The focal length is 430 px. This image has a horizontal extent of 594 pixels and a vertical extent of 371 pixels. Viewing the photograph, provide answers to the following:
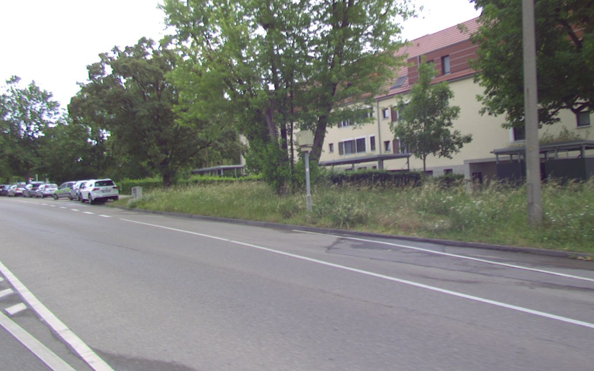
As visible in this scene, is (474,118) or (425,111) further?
(474,118)

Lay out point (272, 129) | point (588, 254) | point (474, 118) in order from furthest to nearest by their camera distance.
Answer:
point (474, 118) > point (272, 129) > point (588, 254)

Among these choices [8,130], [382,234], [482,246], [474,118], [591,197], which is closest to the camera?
[482,246]

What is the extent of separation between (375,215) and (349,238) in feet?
4.78

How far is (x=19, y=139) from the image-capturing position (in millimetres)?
63069

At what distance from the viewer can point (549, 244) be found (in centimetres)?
826

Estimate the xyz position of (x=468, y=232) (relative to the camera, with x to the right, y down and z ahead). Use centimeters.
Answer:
(393, 105, 974)

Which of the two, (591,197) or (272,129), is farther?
(272,129)

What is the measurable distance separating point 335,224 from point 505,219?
464 cm

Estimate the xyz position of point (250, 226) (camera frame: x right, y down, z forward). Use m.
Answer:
(-1.54, 1.34, 14.72)

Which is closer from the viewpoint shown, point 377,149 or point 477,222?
point 477,222

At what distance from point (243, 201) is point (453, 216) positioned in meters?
9.26

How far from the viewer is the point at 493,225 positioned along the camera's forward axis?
31.6 ft

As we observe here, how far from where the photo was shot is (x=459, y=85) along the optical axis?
102 feet

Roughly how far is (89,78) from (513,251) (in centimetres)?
2649

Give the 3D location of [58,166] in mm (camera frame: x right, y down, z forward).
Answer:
(-37076, -2915, 69633)

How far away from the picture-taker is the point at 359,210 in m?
12.7

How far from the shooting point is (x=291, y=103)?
22965mm

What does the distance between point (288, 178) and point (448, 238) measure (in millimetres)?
10302

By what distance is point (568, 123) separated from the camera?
25.2 metres

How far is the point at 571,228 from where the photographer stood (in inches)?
328

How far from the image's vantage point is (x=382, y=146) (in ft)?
124

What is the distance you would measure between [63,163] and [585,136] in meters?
62.0
